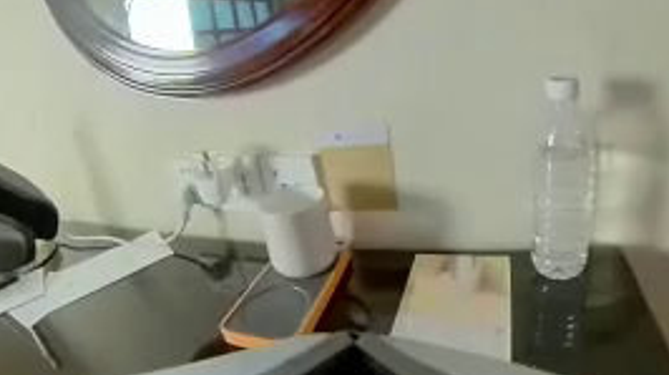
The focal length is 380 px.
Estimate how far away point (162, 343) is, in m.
0.38
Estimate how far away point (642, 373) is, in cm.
24.5
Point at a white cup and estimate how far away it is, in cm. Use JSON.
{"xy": [295, 217], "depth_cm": 41.4}
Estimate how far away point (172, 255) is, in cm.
56.4
